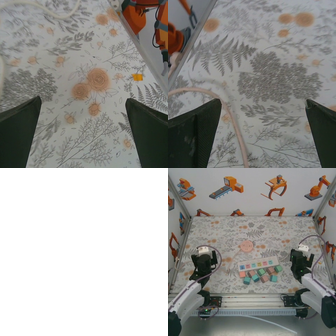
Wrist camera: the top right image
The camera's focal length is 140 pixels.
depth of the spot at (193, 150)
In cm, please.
9.4 centimetres.

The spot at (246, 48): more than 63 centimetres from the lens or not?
No.

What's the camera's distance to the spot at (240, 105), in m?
0.257 metres.

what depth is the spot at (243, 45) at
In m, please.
0.299 metres.

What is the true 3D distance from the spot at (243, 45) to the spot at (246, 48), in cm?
1.0 centimetres.

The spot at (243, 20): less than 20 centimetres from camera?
No.

